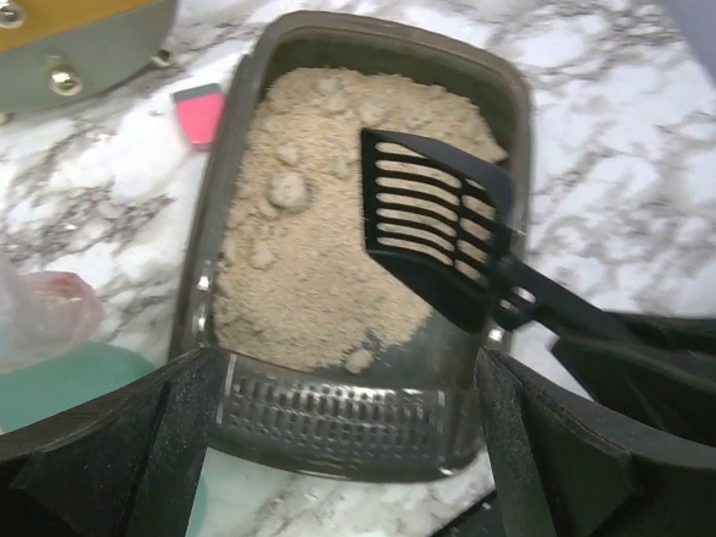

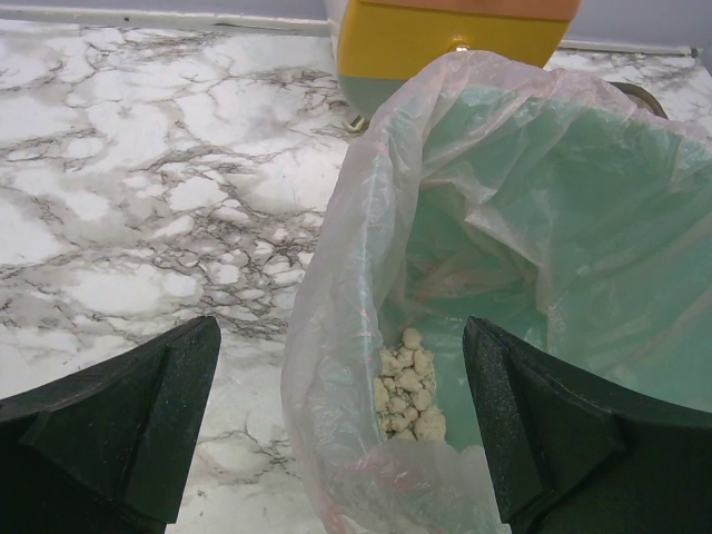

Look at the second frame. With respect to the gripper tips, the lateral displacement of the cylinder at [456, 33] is 9.7 cm right.
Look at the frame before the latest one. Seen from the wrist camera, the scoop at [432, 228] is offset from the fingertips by 4.6 cm right.
